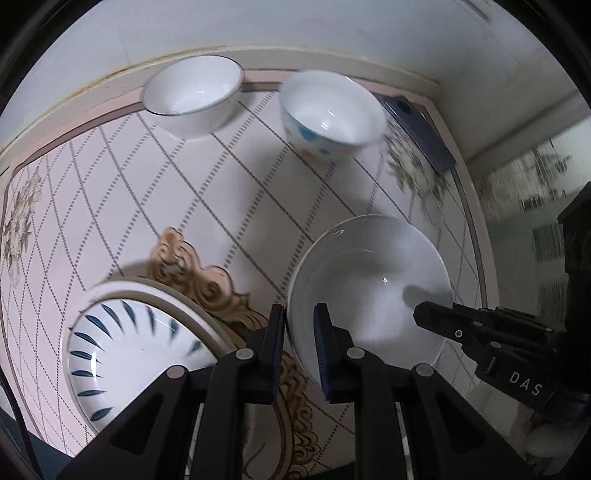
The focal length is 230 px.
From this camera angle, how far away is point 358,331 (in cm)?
15.7

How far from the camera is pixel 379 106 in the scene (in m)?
0.212

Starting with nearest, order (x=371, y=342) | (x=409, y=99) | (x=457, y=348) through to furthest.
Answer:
(x=371, y=342) < (x=457, y=348) < (x=409, y=99)

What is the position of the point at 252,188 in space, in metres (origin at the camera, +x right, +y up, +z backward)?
(-0.046, 0.065, -0.228)

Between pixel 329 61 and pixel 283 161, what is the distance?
214mm

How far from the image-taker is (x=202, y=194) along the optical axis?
0.705 feet

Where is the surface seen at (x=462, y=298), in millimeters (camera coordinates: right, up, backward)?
(246, -71, -266)

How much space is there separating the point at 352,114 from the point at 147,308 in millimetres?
308

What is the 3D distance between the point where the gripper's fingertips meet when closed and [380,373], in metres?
0.074

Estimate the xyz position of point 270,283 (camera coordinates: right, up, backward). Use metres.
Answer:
(-0.026, -0.032, -0.214)

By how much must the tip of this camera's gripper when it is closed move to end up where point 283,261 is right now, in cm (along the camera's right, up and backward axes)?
(-1.3, 2.4, -9.0)

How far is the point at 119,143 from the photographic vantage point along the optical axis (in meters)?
0.201

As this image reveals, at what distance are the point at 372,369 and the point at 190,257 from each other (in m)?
0.191

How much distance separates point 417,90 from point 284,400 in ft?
1.851

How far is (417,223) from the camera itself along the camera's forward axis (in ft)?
0.875

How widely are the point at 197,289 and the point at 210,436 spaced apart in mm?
177

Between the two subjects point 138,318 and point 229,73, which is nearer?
point 138,318

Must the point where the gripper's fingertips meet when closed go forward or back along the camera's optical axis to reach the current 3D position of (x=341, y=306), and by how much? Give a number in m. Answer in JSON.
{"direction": "forward", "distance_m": 0.024}

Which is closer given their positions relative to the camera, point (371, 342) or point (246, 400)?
point (246, 400)

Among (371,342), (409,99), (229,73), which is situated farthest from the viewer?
(409,99)

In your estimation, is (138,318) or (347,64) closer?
(138,318)

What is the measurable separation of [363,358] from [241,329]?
154mm

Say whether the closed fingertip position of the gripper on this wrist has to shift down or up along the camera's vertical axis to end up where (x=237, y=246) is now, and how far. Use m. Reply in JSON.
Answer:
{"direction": "up", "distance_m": 0.039}

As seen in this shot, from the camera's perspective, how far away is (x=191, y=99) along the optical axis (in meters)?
0.224

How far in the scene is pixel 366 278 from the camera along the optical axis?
159mm

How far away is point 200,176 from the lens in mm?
218

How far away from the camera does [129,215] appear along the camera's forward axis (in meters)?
0.193
